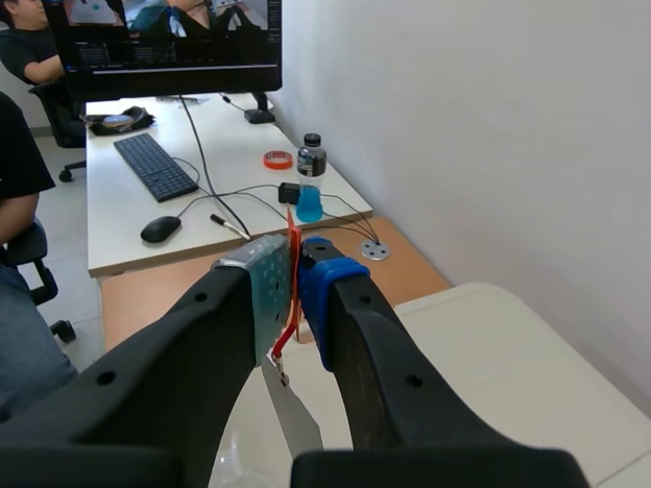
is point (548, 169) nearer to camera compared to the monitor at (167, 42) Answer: yes
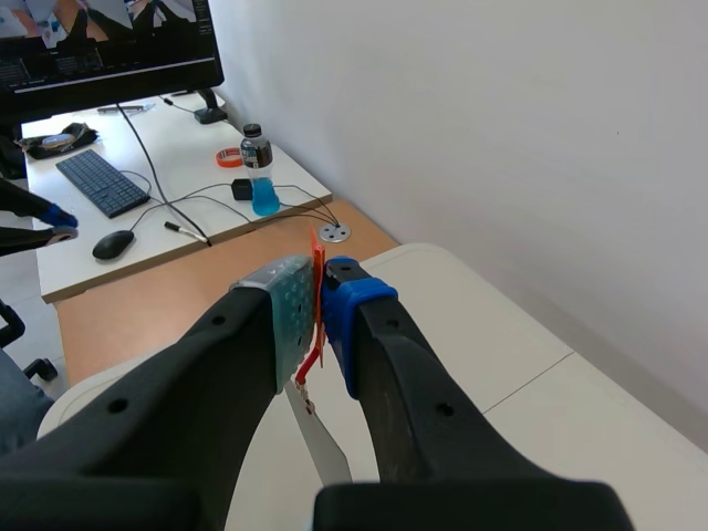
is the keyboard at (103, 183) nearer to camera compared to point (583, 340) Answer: no
